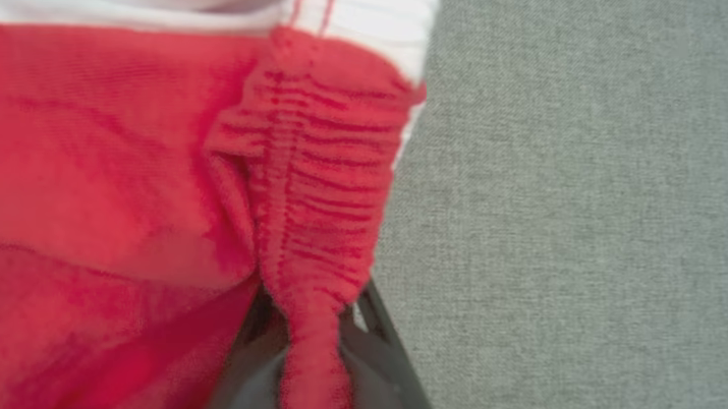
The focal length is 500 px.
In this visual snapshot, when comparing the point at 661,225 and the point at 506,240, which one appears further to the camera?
the point at 661,225

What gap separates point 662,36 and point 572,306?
0.354 feet

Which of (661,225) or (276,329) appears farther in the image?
(661,225)

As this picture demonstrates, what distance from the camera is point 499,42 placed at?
0.171 metres

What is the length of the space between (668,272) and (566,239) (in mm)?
41

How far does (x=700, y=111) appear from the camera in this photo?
0.196 meters

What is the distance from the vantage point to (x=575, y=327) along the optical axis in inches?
6.36

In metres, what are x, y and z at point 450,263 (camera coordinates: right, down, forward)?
(0.025, 0.017, 0.150)

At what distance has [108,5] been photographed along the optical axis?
0.108 meters

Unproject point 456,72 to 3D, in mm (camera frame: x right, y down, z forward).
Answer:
(28, -41, 163)

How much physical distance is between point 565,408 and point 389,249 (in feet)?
0.238

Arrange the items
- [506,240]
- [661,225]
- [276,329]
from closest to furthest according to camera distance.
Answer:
[276,329] → [506,240] → [661,225]

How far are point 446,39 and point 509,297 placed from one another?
0.269ft

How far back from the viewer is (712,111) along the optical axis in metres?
0.199

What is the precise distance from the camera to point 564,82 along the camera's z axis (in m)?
0.177

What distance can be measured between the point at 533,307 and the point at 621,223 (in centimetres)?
4.4

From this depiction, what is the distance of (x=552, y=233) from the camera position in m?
0.164

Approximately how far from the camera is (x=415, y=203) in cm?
15.0

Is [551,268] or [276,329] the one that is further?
[551,268]

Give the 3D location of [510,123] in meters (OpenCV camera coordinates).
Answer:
(0.045, -0.025, 0.166)

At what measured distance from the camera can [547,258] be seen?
16.2cm

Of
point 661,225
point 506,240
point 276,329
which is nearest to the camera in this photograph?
point 276,329
